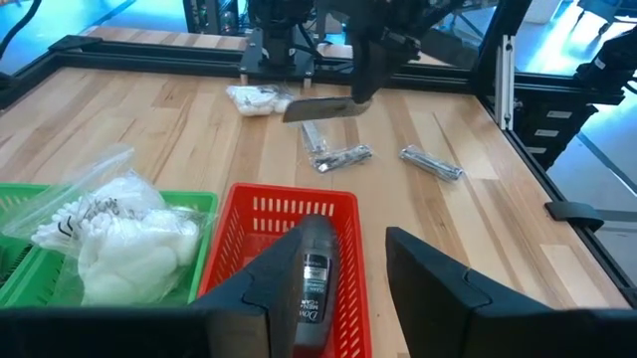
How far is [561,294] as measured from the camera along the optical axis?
301 mm

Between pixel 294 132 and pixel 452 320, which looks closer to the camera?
pixel 452 320

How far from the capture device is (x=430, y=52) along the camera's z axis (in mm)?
279

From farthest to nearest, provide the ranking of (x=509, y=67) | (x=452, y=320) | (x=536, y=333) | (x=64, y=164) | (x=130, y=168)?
(x=509, y=67) → (x=64, y=164) → (x=130, y=168) → (x=452, y=320) → (x=536, y=333)

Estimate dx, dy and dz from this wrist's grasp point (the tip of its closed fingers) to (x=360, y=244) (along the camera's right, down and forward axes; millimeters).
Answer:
(22, 30, 147)

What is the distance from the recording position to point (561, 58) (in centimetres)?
285.6

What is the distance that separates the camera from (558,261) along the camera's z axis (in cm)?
32.8

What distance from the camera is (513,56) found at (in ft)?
1.676

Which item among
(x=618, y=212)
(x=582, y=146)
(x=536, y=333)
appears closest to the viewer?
(x=536, y=333)

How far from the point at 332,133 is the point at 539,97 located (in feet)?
1.332

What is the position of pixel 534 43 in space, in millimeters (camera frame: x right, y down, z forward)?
(2085, -1353, 3101)

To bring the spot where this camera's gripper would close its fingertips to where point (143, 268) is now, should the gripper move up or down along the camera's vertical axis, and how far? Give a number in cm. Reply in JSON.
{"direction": "down", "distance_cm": 4.3}

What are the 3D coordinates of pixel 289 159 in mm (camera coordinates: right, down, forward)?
(-40, -29, 412)

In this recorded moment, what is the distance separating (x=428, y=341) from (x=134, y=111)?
0.505 meters

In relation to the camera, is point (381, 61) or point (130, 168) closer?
point (130, 168)

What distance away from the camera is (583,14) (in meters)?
3.568

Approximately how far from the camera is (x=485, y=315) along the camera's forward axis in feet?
0.179

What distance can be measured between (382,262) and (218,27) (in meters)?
1.890

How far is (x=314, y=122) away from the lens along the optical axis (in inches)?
18.84

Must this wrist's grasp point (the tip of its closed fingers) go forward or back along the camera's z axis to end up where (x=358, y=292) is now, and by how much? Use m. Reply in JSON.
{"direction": "forward", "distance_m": 0.120}

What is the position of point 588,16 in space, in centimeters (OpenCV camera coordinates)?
(297.1, -183.9, 353.6)

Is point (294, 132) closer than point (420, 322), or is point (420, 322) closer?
point (420, 322)

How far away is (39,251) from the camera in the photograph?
0.743 ft

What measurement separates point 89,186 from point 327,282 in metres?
0.191

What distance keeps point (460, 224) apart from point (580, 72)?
0.499 metres

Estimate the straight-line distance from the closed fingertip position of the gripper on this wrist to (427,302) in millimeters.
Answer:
39

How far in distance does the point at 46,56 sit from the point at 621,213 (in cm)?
224.8
